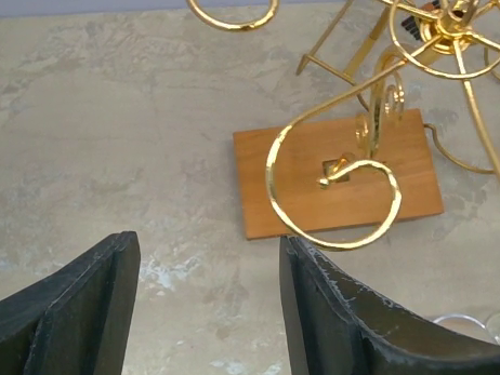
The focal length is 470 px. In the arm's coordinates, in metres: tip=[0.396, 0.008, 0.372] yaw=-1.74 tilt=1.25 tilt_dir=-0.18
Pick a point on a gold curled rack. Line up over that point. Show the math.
Gold curled rack: pixel (443, 21)
Where the gripper would land: (205, 329)
Error right in the picture ≈ 0.113 m
Error up in the picture ≈ 0.122 m
Picture right, in the arm's axes = (cos(yaw), sin(yaw)) = (cos(-1.74), sin(-1.74)) = (-0.168, -0.986)
Picture up, in the arm's axes = (-sin(yaw), cos(yaw)) = (0.986, -0.168)
Move = error right * picture right + error up * picture up = 0.113 * (-0.168, -0.986) + 0.122 * (0.986, -0.168) = (0.101, -0.132) m
Goal = tip + move = (0.396, 0.008) + (0.101, -0.132) = (0.497, -0.124) m
Distance to move = sqrt(0.101^2 + (-0.132)^2) = 0.166 m
Lined up before the move (within 0.02 m)? 0.166 >= 0.02, so no
